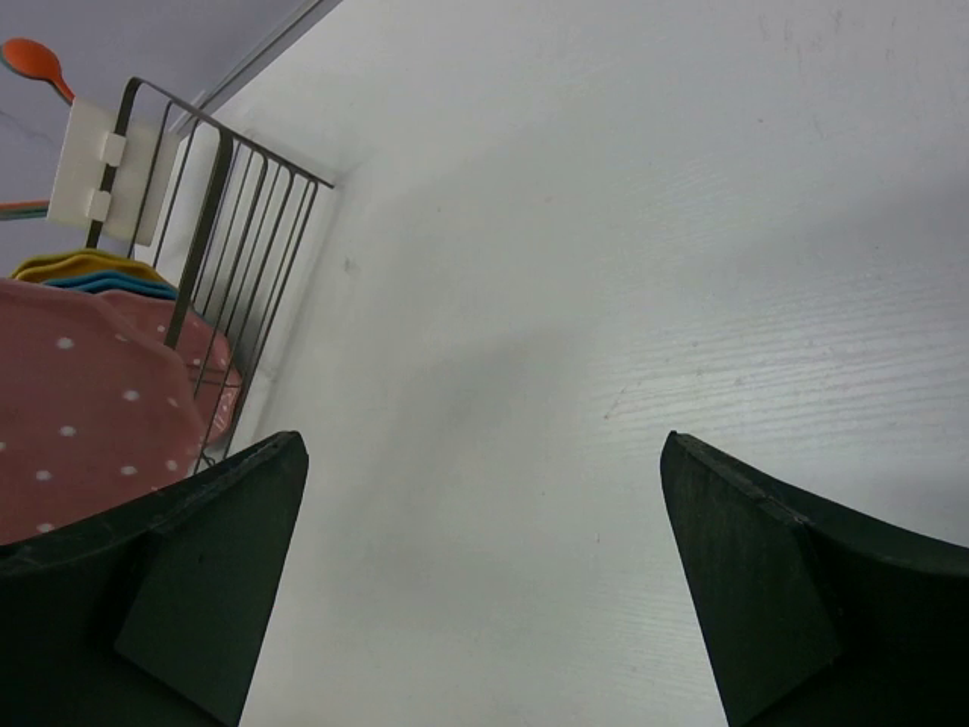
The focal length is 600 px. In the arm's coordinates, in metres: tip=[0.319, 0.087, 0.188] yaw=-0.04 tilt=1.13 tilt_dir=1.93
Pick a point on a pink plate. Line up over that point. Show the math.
Pink plate: pixel (76, 417)
Spot straight below the gripper: (731, 441)
Error right in the image ≈ -0.245 m
Error up in the image ≈ 0.012 m
Image right, in the arm's axes = (cos(yaw), sin(yaw)) = (cos(-0.04), sin(-0.04)) = (0.999, -0.040)
Image up, in the arm's axes = (-sin(yaw), cos(yaw)) = (0.040, 0.999)
Move = error right * image right + error up * image up = -0.245 * (0.999, -0.040) + 0.012 * (0.040, 0.999) = (-0.244, 0.022) m
New position = tip + move = (0.319, 0.087) + (-0.244, 0.022) = (0.075, 0.109) m
Distance to move = sqrt((-0.244)^2 + 0.022^2) = 0.245 m
Lined up before the move (within 0.02 m)? 0.245 >= 0.02, so no
